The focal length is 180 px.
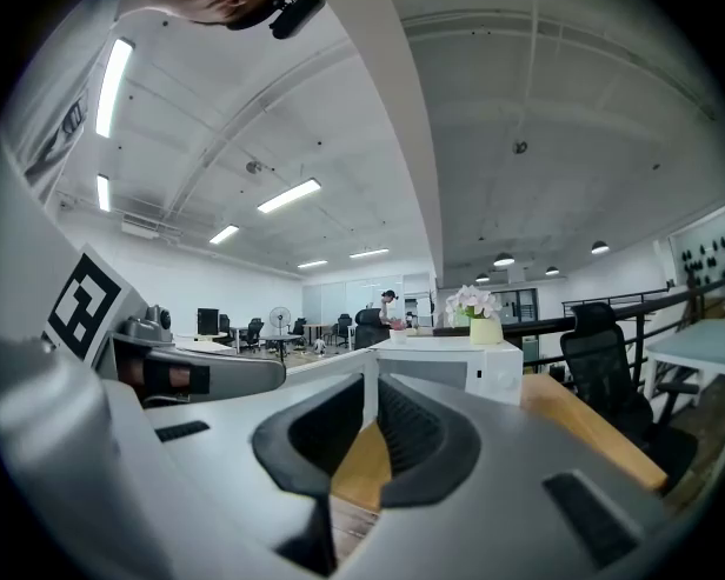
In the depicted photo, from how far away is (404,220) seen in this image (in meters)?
3.59

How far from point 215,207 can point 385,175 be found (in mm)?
3375

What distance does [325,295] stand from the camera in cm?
514.3

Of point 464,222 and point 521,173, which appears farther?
point 464,222

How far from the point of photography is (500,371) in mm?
330

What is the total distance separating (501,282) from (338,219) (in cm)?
522.3

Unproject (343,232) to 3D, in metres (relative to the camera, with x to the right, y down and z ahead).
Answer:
(-0.461, -1.352, 4.047)

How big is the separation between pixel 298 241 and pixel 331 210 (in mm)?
1574

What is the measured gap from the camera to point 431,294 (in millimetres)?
4500

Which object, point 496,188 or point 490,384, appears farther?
point 496,188

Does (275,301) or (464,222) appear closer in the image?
(464,222)

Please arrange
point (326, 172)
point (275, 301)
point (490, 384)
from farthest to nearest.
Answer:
1. point (275, 301)
2. point (326, 172)
3. point (490, 384)

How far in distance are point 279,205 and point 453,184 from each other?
2.54 m

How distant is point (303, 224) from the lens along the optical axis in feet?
12.06

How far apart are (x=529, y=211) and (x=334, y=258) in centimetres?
486.6

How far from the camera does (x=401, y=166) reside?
7.479ft

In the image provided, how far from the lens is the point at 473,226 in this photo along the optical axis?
3.01m

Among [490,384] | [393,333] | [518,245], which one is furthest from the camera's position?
[518,245]

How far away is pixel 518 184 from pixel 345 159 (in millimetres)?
2583

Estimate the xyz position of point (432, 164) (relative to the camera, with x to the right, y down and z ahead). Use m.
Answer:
(0.483, -0.887, 1.039)

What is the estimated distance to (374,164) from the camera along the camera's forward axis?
7.469 ft

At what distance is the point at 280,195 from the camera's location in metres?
2.15

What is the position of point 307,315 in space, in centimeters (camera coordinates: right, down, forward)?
(-160.8, 75.9, 509.3)
